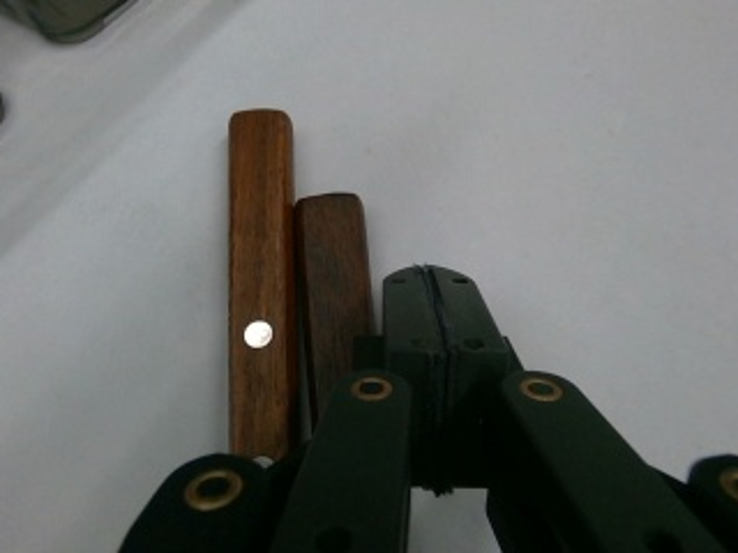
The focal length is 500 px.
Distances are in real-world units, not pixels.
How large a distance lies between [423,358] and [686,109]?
0.129 m

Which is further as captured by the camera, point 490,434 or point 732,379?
point 732,379

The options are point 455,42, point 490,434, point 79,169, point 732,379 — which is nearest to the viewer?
point 490,434

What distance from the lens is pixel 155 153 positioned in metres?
0.138

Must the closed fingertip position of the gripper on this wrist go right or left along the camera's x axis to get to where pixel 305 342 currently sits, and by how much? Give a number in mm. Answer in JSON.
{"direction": "left", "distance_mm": 26}

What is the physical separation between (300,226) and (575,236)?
0.071m

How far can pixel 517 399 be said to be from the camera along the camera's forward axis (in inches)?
2.63

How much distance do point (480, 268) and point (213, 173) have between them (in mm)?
75

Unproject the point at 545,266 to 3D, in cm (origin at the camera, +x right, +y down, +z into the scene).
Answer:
(4.5, -0.3, 12.6)

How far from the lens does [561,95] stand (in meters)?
0.148

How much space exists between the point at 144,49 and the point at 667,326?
0.548ft

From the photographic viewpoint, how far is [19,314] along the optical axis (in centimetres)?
11.9

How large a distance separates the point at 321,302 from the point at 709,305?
0.313 feet

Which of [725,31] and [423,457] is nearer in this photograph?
[423,457]

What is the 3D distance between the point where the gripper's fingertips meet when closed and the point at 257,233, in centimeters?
4.2

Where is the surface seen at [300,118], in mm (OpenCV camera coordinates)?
(-19, -45, 144)

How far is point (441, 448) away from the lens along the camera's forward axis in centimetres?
7.7

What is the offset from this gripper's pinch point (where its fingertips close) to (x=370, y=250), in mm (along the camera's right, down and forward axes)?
(-12, -14, 14)

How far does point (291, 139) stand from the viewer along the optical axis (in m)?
0.133

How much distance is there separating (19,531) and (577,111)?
0.561 feet

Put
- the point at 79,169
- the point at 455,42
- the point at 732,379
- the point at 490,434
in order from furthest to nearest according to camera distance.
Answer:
the point at 455,42 > the point at 79,169 > the point at 732,379 > the point at 490,434

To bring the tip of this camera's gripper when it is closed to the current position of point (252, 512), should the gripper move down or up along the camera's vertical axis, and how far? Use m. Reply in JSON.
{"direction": "down", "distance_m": 0.017}

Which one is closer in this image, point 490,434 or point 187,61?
point 490,434

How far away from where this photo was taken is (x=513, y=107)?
14.7 centimetres

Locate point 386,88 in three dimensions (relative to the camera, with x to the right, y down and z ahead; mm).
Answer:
(5, -56, 149)

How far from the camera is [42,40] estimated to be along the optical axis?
155 millimetres

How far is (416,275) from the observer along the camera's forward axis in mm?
97
